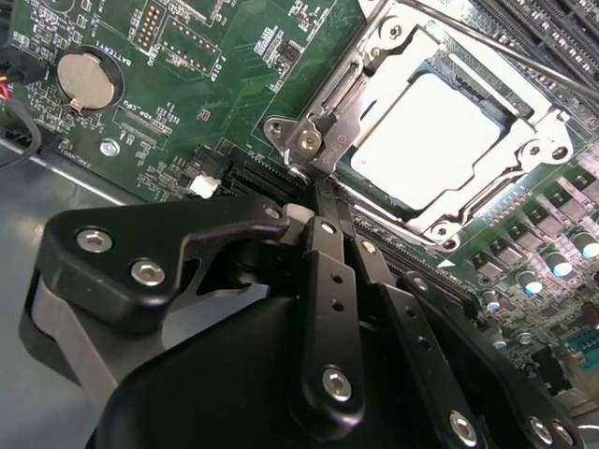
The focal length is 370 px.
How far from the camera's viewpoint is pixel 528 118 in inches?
5.26

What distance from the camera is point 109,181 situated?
0.163 m

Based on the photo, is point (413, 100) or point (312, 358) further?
point (413, 100)

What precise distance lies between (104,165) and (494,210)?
168mm

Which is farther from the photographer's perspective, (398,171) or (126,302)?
(398,171)

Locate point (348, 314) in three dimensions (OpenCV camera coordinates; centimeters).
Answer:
(1.1, 2.0, 8.2)

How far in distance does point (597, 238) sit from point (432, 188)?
0.082 metres

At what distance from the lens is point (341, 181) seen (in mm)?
150

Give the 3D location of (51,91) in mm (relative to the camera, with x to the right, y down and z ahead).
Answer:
(-95, -51, 141)

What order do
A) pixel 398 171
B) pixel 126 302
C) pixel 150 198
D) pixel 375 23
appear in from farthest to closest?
pixel 150 198 > pixel 398 171 > pixel 375 23 > pixel 126 302

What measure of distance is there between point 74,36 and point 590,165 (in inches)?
7.80

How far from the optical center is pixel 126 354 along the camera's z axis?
0.215 feet

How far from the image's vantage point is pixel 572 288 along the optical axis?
0.181 m

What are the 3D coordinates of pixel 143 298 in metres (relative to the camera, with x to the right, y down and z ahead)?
(-0.027, 0.013, 0.065)

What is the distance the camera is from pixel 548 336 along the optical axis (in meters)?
0.202

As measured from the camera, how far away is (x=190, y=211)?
3.65 inches

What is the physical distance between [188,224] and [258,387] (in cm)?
4.2

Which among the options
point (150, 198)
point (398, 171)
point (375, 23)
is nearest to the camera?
point (375, 23)

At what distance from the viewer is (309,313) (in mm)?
77

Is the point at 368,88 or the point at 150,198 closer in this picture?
the point at 368,88

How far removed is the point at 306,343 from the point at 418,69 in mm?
99

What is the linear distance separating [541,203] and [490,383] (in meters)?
0.100

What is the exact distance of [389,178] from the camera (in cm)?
14.4
